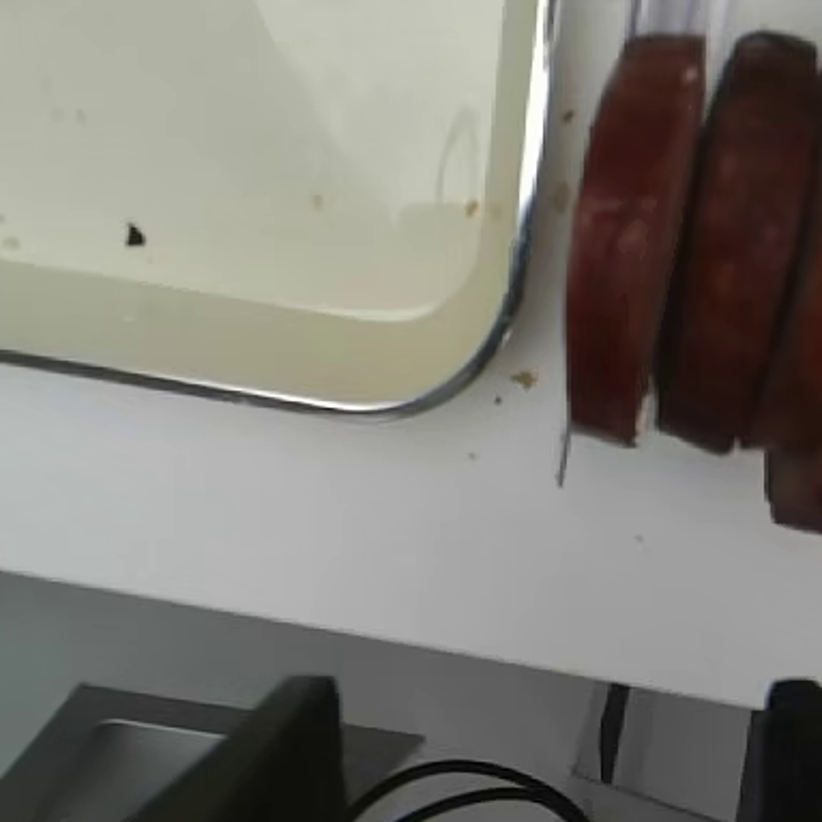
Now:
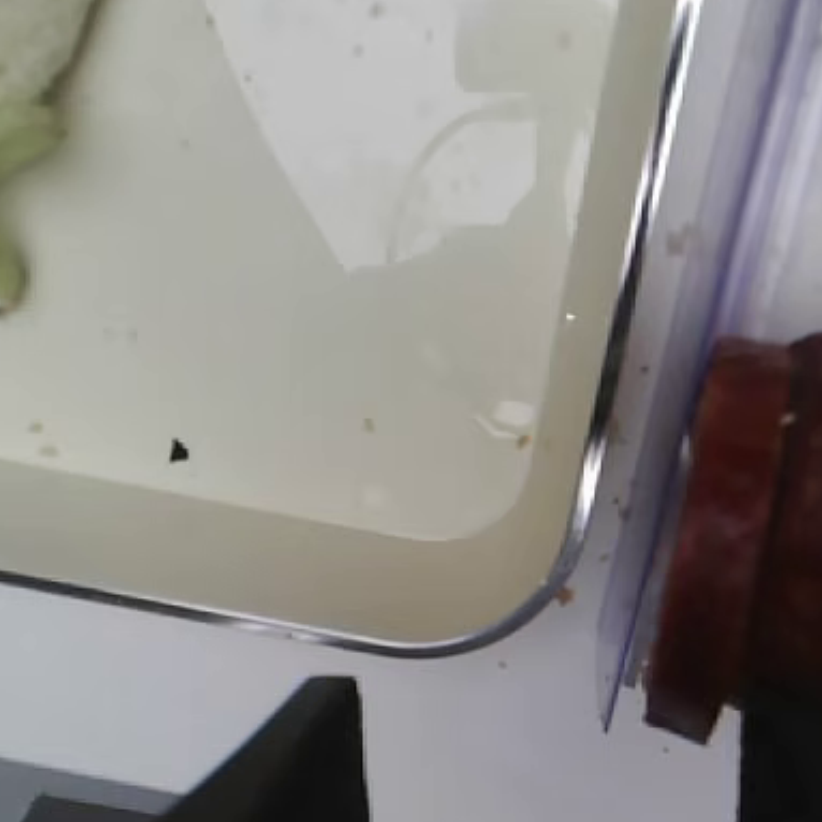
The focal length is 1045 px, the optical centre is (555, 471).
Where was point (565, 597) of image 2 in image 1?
[528, 381]
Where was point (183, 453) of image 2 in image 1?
[139, 239]
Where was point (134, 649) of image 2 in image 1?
[110, 451]
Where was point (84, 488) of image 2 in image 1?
[46, 278]
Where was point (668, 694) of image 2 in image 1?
[585, 382]
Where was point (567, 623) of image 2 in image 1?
[532, 408]
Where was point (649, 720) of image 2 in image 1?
[577, 422]
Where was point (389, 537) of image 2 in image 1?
[347, 320]
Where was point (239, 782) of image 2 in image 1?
on the gripper
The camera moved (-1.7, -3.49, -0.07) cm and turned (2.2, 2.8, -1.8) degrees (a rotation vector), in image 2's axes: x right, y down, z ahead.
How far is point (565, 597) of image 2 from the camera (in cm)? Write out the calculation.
Match in image 1: (528, 381)
Lens distortion: small
Corrected for the turn = (528, 381) rotated by (-2.2, -2.8, 1.8) degrees = (479, 420)
Parallax in y = 420 - 597 = -177 px
Pixels from centre = 420 - 471 = -51 px
Depth = (focal length × move down - pixels from centre × move ahead) / parallax = (1045 × (-3.49) - (-51) × (-0.07)) / (-177) = (-3647.05 - 3.57) / (-177) = -3650.62 / (-177) = 20.6 cm
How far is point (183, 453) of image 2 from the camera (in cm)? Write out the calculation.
Match in image 1: (139, 239)
Lens distortion: small
Corrected for the turn = (139, 239) rotated by (-2.2, -2.8, 1.8) degrees = (89, 263)
Parallax in y = 263 - 453 = -190 px
Pixels from centre = 263 - 471 = -208 px
Depth = (focal length × move down - pixels from centre × move ahead) / parallax = (1045 × (-3.49) - (-208) × (-0.07)) / (-190) = (-3647.05 - 14.56) / (-190) = -3661.61 / (-190) = 19.3 cm
